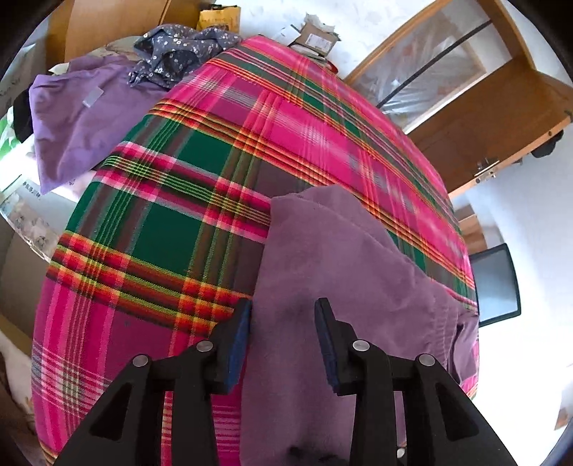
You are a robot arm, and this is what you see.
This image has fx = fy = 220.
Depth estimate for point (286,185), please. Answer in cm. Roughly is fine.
18cm or so.
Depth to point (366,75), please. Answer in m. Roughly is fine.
Estimated at 1.22m.
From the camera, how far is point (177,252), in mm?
Somewhere near 118mm.
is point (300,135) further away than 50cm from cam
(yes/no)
no
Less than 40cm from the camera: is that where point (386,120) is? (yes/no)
no
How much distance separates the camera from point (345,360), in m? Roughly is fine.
0.07m.
